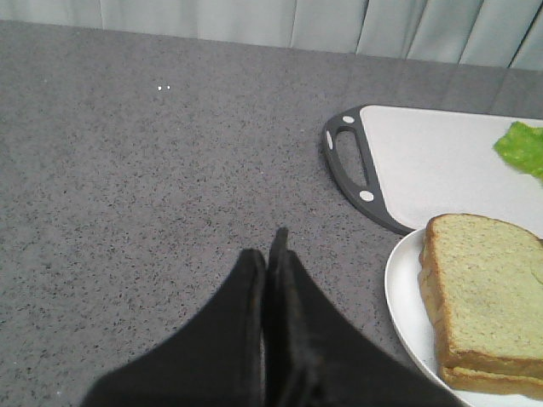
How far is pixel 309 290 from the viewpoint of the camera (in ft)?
0.319

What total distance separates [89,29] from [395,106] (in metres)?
0.511

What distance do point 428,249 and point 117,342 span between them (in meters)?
0.252

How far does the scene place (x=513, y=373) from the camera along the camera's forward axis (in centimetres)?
28.7

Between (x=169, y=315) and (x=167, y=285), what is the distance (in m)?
0.027

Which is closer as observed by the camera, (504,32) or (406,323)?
(406,323)

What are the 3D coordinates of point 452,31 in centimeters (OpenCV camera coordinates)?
(30.5, -29.0, 69.9)

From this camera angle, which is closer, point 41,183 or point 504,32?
point 41,183

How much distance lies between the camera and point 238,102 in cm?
56.2

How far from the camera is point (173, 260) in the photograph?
0.363 m

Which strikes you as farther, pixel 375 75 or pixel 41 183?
pixel 375 75

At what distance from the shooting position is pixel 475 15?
682 millimetres

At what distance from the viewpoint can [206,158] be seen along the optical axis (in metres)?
0.468

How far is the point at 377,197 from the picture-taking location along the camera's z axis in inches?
17.20

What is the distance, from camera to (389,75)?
2.194ft

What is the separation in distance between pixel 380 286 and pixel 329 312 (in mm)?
291

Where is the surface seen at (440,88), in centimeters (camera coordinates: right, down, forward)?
(26.5, -18.1, 65.2)

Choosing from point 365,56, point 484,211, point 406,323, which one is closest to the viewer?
point 406,323

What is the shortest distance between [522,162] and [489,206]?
10.1cm

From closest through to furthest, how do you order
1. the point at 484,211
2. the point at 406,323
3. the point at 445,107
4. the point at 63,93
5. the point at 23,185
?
the point at 406,323 → the point at 23,185 → the point at 484,211 → the point at 63,93 → the point at 445,107

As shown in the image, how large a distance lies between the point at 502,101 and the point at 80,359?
64.5 centimetres

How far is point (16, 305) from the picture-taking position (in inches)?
12.65

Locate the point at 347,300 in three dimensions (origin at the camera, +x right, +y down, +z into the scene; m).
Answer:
(0.063, 0.080, 0.349)
